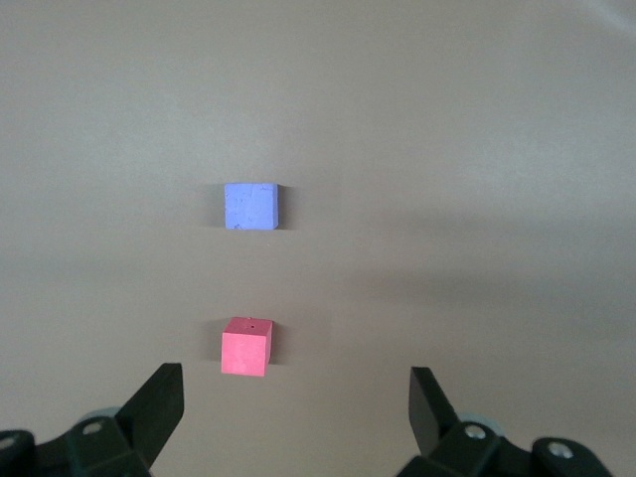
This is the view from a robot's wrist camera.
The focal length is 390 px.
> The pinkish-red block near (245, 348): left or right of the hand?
left
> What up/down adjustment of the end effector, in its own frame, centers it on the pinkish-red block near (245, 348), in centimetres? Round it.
11 down
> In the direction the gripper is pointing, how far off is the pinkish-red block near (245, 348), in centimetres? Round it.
35
